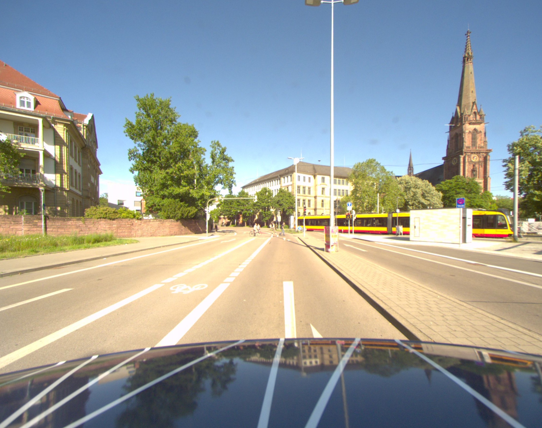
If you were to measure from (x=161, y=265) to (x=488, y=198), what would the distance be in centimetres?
10391

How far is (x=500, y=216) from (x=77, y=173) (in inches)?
2325

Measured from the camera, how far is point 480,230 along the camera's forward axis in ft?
77.4

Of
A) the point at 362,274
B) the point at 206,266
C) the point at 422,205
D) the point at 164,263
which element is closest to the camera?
the point at 362,274

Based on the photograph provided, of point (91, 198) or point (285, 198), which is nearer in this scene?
point (91, 198)

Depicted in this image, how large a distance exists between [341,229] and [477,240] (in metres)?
21.6

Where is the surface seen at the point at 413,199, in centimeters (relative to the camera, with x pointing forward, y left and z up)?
(6288, -4159, 426)

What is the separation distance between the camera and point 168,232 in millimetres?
30652

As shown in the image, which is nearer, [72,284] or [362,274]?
[362,274]

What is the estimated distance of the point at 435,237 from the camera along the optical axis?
17.6 metres

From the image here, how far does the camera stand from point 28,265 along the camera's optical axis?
1000cm

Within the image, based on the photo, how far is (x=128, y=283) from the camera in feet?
23.0

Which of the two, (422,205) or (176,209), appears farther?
(422,205)

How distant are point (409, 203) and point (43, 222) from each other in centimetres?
8112

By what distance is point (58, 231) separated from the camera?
21902 millimetres

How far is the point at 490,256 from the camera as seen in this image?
10.5 meters

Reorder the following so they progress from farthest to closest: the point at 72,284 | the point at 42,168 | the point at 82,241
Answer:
the point at 42,168, the point at 82,241, the point at 72,284

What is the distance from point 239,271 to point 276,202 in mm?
61388

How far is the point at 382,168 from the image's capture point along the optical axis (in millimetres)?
63076

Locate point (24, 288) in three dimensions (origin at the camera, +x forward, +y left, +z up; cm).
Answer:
(684, 719, -219)

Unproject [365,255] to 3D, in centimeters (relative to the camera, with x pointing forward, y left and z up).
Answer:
(1102, -485, -214)

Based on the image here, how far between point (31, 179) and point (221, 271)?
35225 mm

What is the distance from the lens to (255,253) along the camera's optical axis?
1296 centimetres
